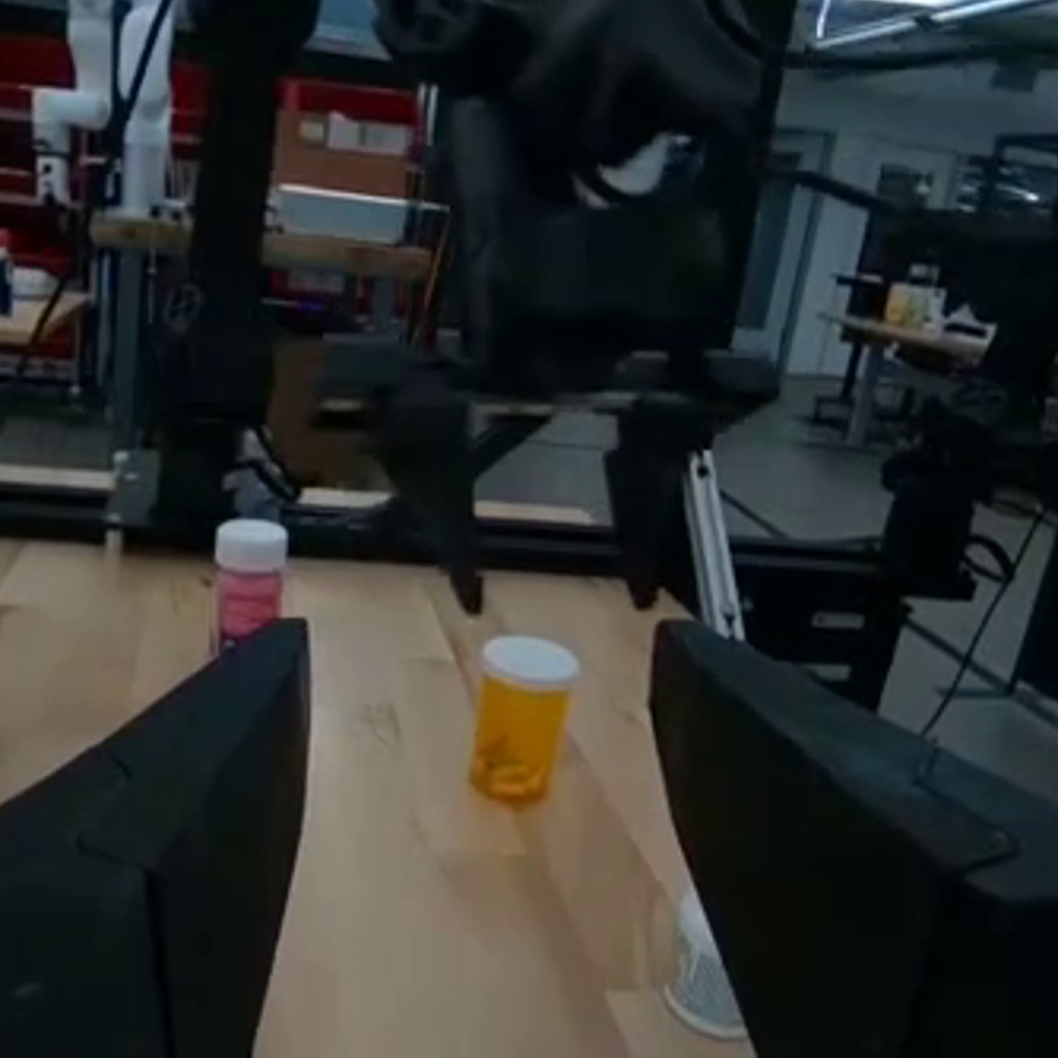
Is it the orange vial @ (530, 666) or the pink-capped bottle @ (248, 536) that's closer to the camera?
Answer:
The orange vial.
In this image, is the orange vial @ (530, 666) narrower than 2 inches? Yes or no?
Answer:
Yes.
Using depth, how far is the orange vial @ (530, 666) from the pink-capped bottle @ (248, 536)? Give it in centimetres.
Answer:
About 17.8 centimetres.
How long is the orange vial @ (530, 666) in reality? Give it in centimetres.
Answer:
About 7.5 centimetres.
